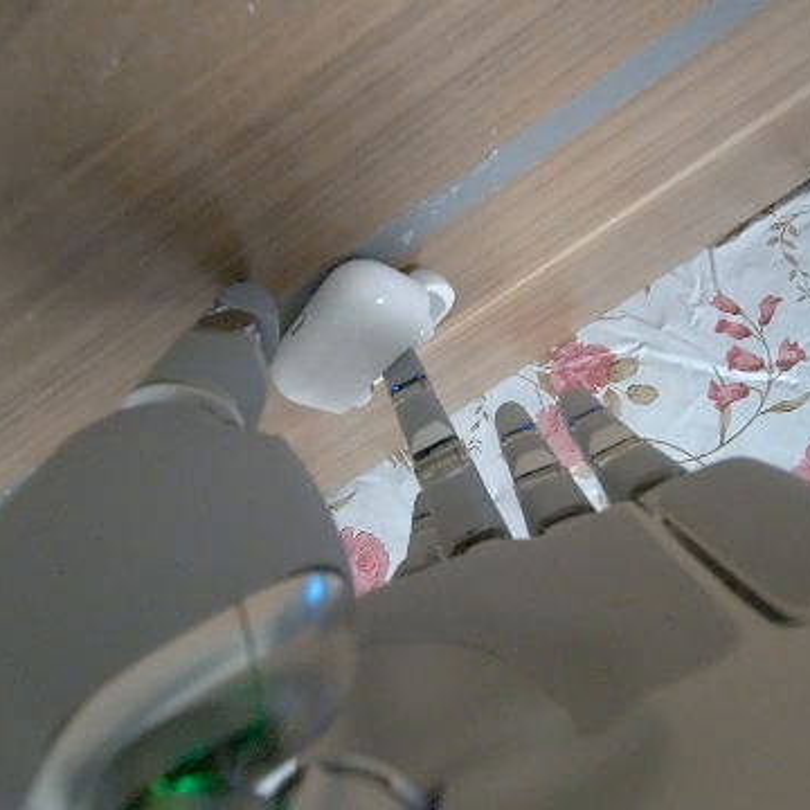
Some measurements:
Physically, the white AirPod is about 2in in length.
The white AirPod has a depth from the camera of 6in.
